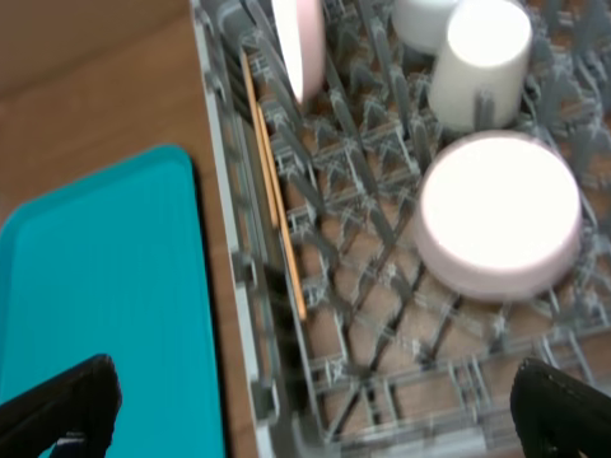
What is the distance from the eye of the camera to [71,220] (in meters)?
0.53

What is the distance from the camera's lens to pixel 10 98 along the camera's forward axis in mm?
681

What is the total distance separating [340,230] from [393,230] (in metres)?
0.05

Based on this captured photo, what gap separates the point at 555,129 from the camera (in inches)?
13.63

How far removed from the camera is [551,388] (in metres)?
0.08

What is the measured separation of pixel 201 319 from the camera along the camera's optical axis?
0.42 m

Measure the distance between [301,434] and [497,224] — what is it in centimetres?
20.6

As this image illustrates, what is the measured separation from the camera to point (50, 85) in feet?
2.15

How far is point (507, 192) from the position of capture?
0.27 m

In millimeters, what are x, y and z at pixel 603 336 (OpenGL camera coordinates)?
(219, -79, -296)

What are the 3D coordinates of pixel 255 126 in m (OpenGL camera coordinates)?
(-0.054, 0.111, -0.448)

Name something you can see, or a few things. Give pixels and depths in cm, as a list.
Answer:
- thin brown stick (275,188): 41.2 cm
- dish (499,210): 26.4 cm

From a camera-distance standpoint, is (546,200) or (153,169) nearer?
(546,200)

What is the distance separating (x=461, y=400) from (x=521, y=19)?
278mm

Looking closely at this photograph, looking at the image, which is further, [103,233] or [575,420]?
[103,233]

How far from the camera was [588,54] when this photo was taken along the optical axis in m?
0.36

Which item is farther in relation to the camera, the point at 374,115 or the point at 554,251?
the point at 374,115

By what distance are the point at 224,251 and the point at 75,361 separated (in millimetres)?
209
